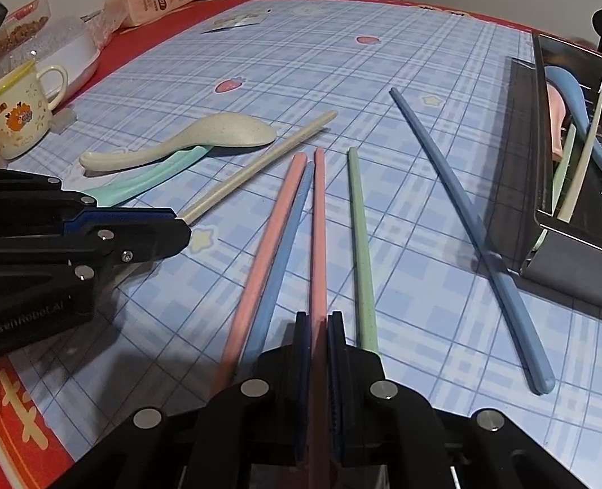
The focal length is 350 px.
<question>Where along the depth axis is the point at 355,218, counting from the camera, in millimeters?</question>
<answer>166mm</answer>
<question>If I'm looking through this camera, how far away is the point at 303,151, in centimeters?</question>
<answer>20.7cm</answer>
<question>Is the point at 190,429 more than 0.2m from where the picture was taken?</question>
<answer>Nope</answer>
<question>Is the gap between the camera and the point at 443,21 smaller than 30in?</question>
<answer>Yep</answer>
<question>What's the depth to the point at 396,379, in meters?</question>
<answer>0.118m</answer>
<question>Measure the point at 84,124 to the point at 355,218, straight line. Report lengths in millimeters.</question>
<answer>305mm</answer>
